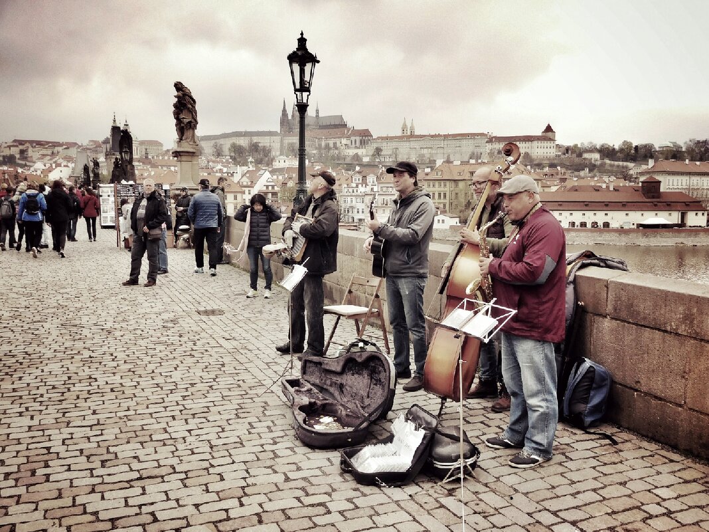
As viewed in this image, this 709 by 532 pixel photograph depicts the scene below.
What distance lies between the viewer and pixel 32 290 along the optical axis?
10.7 m

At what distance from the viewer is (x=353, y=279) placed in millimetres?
7105

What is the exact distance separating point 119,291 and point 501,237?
8092 millimetres

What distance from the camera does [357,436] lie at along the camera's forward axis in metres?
4.31

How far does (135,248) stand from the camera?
38.0 feet

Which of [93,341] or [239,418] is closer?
[239,418]

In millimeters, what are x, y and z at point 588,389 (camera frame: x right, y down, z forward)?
(1829, 965, 4582)

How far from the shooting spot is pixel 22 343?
7.11 m

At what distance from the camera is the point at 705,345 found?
391 cm

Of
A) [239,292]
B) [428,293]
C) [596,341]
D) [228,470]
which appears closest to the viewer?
[228,470]

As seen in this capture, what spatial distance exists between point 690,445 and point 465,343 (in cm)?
167

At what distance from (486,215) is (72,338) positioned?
17.8 feet

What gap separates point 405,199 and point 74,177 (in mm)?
58360

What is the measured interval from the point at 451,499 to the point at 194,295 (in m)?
8.00

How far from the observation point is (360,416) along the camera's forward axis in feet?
15.2

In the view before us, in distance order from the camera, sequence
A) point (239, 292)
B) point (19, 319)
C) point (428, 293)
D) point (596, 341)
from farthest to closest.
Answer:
point (239, 292) → point (19, 319) → point (428, 293) → point (596, 341)

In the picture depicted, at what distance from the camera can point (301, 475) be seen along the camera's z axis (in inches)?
150

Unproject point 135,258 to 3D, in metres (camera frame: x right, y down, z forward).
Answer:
(-4.32, -0.14, 11.59)

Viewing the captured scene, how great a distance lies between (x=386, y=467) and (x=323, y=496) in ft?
1.43

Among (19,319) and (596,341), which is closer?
(596,341)

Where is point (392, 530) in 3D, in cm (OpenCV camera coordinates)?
(20, 141, 314)

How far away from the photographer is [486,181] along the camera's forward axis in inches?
202

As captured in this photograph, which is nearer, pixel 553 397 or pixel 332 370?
pixel 553 397
